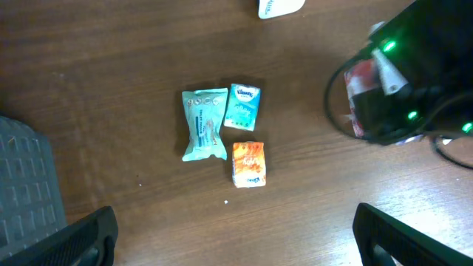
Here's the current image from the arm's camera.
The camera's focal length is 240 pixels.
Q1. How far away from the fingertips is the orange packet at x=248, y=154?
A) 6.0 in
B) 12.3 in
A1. B

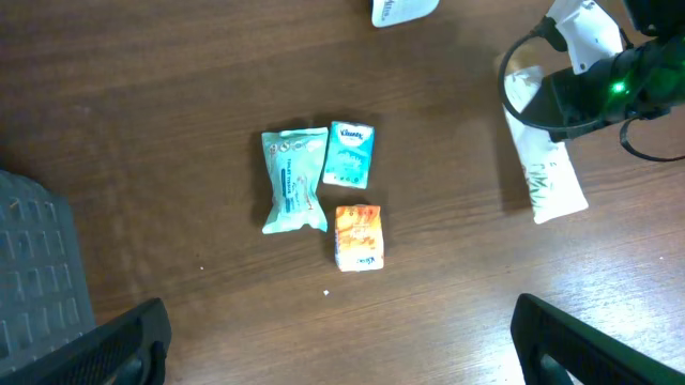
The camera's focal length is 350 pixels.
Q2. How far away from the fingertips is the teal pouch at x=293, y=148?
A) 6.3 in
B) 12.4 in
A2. B

